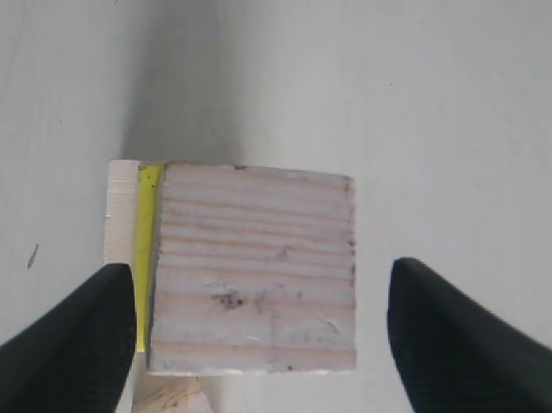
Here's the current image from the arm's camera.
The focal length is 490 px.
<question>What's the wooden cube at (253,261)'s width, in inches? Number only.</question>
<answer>2.0</answer>
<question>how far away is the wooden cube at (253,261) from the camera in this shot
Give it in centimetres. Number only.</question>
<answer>12.1</answer>
